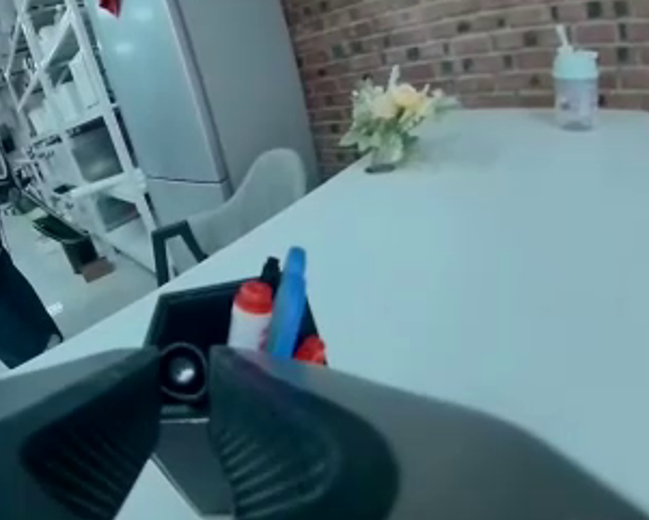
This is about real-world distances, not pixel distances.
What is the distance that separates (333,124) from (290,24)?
0.441m

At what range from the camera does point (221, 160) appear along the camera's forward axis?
910mm

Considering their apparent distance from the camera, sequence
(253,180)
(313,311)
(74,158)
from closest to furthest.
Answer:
(313,311) < (253,180) < (74,158)

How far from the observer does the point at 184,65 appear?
0.722m

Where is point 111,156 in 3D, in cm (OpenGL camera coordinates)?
(-131.4, 62.8, -166.8)

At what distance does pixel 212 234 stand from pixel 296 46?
2.822ft

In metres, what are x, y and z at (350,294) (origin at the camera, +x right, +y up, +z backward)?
(0.028, -0.037, -0.376)

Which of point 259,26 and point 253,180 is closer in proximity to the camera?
point 253,180

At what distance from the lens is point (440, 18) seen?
0.885 m

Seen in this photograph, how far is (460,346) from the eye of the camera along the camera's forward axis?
30.4cm

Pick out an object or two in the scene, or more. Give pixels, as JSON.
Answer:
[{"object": "dark round-ended pen", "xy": [182, 370]}]

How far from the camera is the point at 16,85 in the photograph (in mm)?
2097

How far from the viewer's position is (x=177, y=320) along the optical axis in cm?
18.9

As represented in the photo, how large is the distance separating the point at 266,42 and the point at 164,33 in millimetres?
399

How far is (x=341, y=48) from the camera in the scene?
108.6 cm

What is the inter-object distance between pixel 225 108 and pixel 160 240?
0.446 m

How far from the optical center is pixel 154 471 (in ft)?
0.702
